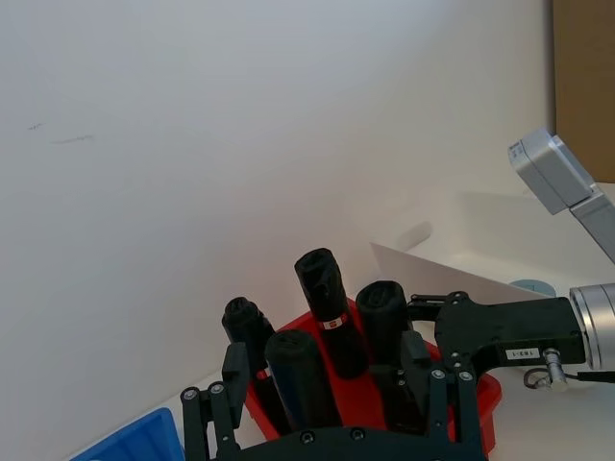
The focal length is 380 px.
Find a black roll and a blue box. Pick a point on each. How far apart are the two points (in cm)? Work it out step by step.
Black roll: at (293, 355), depth ~ 27.0 cm
Blue box: at (148, 439), depth ~ 38.5 cm
Offset in the image plane ~ 20.0 cm
Depth offset = 38.5 - 27.0 = 11.5 cm
Total distance = sqrt(offset in the image plane**2 + depth offset**2) = sqrt(20.0**2 + 11.5**2) = 23.1 cm
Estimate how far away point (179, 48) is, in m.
0.446
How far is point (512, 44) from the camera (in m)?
0.718
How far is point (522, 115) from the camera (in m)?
0.766
